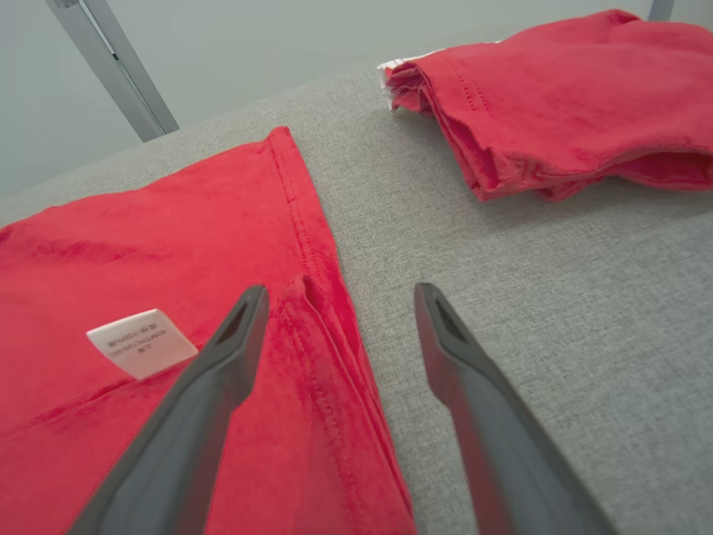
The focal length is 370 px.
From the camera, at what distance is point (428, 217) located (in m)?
0.18

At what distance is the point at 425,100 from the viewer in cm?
19.0

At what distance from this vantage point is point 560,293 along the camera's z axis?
0.486 feet

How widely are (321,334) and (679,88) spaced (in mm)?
183

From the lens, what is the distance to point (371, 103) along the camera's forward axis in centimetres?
28.0

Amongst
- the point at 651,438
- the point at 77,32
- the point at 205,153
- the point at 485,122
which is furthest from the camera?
the point at 77,32

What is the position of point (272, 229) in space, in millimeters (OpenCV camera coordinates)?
(-45, -21, 196)

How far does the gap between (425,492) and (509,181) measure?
0.375ft

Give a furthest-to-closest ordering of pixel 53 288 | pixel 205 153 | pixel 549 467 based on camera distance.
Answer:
pixel 205 153, pixel 53 288, pixel 549 467

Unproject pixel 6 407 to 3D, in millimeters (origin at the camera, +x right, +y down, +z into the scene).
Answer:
(-162, 65, 151)

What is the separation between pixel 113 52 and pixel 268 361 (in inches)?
25.41

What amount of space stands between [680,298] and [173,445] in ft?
0.56

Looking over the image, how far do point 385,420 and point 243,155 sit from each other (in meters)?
0.20

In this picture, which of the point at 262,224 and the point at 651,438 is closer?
the point at 651,438

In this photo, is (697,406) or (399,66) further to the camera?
(399,66)

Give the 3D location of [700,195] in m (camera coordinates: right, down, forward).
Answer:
(0.153, -0.032, 0.168)

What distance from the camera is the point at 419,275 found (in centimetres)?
16.4

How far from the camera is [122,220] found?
22.4 cm

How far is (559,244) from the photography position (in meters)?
0.16

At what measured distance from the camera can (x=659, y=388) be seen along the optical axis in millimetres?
123

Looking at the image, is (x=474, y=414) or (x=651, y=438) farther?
(x=651, y=438)

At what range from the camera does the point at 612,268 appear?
0.15 m

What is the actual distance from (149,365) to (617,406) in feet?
0.54
